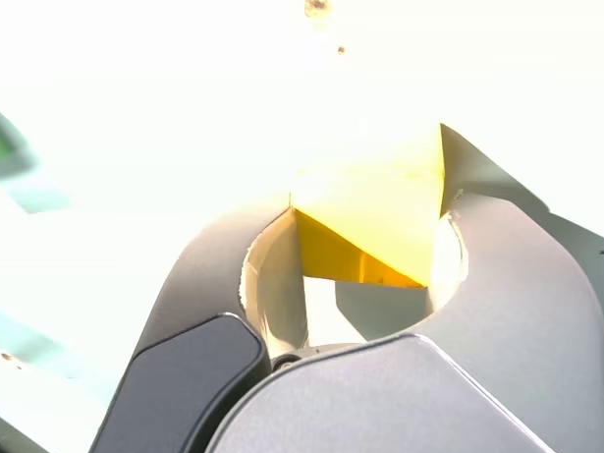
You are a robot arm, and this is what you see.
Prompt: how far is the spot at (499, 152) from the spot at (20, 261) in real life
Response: 281 mm.

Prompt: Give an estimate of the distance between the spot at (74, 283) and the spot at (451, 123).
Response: 239 mm.

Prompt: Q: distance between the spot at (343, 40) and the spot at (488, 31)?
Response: 42 mm.

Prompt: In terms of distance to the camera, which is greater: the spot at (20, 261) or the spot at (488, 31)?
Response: The spot at (20, 261).

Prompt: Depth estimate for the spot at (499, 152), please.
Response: 127 mm.

